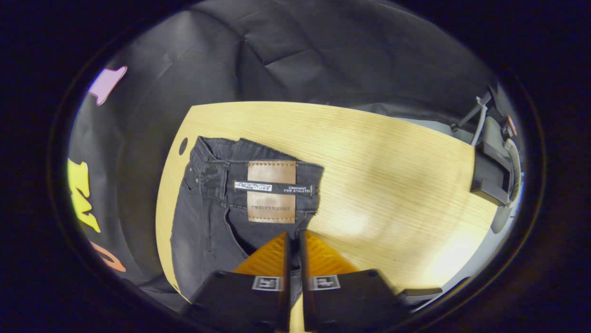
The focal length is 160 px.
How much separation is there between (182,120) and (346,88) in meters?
0.800

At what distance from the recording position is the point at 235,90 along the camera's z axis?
520mm

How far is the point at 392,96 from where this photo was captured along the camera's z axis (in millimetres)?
624

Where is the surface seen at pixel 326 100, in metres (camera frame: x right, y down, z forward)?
(0.184, -0.446, 0.818)

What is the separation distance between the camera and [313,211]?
0.141m

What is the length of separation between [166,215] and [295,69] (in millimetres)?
885

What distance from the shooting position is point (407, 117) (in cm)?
72.8

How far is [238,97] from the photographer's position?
1.812 ft

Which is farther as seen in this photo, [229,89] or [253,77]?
[253,77]

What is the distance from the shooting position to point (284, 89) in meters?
0.749

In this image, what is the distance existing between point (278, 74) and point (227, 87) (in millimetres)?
308

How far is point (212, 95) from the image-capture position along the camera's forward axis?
46.4 centimetres

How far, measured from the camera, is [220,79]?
44.8cm

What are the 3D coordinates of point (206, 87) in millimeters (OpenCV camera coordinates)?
(-330, -339, 429)

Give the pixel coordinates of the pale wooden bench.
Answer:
(379,186)

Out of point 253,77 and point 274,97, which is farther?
point 274,97

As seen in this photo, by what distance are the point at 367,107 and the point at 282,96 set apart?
0.511 meters

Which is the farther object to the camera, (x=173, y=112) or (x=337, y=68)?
(x=337, y=68)
